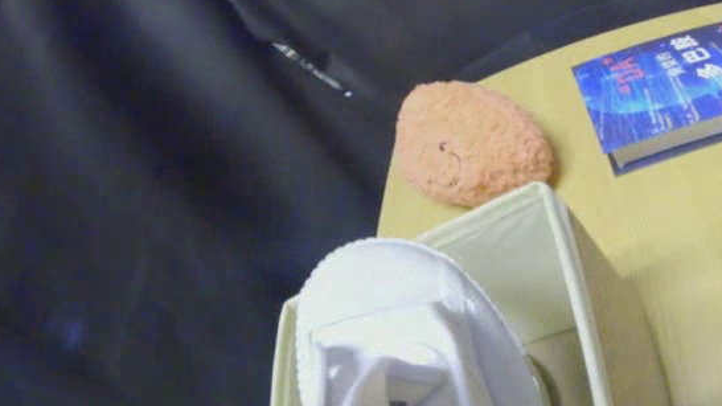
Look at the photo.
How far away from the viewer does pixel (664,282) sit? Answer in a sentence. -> Looking through the camera, pixel (664,282) is about 9.9 inches away.
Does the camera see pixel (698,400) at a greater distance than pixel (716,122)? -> No
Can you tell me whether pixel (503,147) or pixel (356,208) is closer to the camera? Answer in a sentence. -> Of pixel (503,147) and pixel (356,208), the lower depth value goes to pixel (503,147).
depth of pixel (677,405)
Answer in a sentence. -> Judging by eye, pixel (677,405) is 7.6 inches from the camera.
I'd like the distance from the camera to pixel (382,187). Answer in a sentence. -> The camera depth at pixel (382,187) is 30.9 inches.
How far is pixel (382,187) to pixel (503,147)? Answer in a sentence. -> The distance from pixel (382,187) to pixel (503,147) is 16.7 inches.
